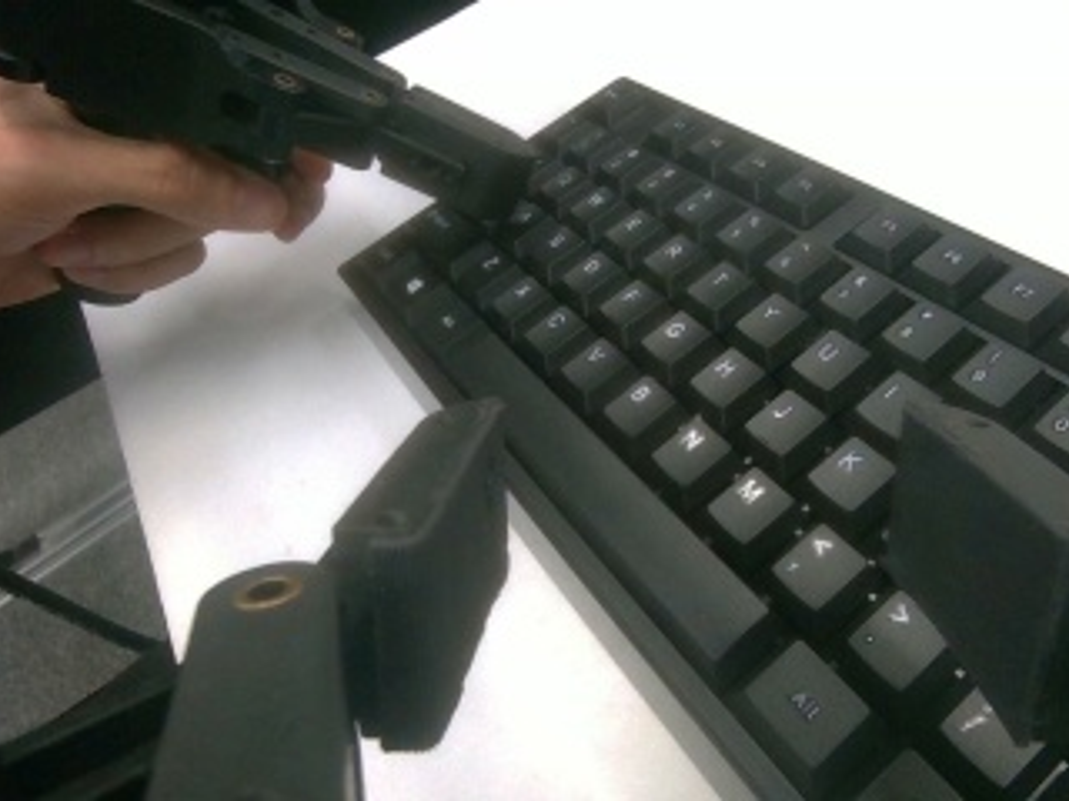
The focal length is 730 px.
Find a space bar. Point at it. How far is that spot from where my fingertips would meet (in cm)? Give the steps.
Where the fingertips would meet: pixel (691, 442), depth: about 11.2 cm
Space bar: pixel (679, 582), depth: about 14.3 cm
Ahead = object depth - fingertip depth = 14.3 - 11.2 = 3.1 cm
Right of the fingertips: about 0.0 cm
Down from the fingertips: about 2.9 cm
Straight-line distance = sqrt(ahead^2 + right^2 + down^2) = sqrt(3.1^2 + 0.0^2 + 2.9^2) = 4.2 cm
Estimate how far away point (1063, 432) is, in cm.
14.0
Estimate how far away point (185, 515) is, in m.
0.212
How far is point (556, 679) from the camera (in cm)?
15.6
